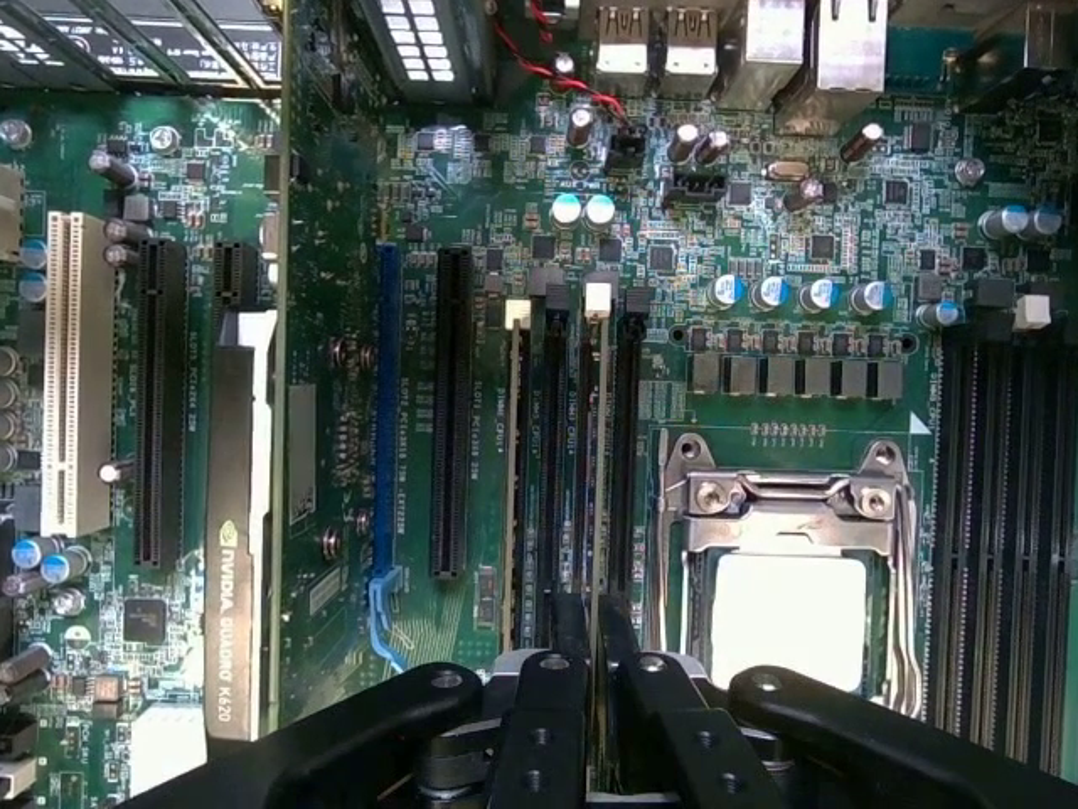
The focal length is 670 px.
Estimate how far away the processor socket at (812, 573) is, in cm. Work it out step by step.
Real size ≈ 6.6 cm
Edge pixels: (682, 569), (914, 577)
Size in the image = √((914 - 682)² + (577 - 569)²) = 232 px
Depth = focal length × real size / size in the image = 670 × 6.6 / 232 = 19.1 cm
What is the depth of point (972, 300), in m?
0.186
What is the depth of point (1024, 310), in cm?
17.1
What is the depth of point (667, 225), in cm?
18.7
